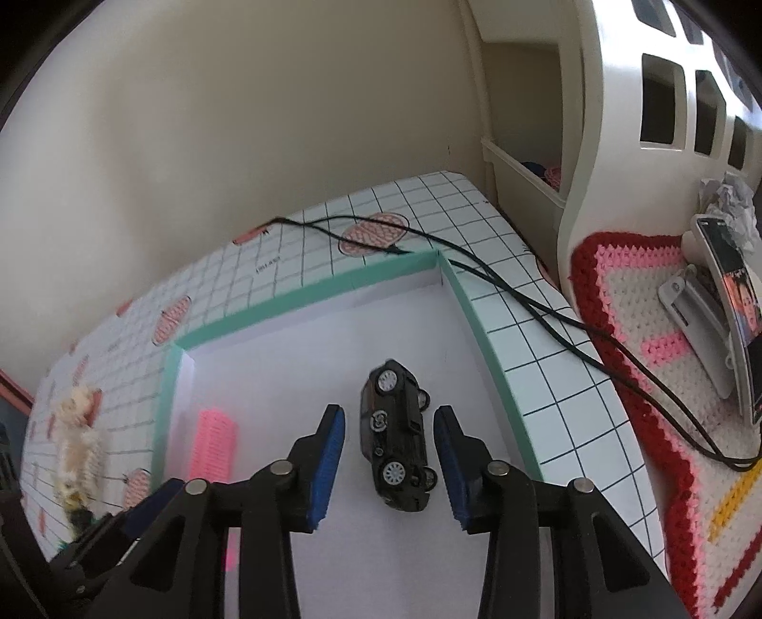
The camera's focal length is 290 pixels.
In the camera image, which way does the gripper travel when it goes straight from the black toy car over to the pink comb: left or right?
(A) left
(B) right
(A) left
Using only one horizontal arrow key, which one, right or left, walks a crosshair from the pink comb onto the black toy car?
(A) right
(B) left
(A) right
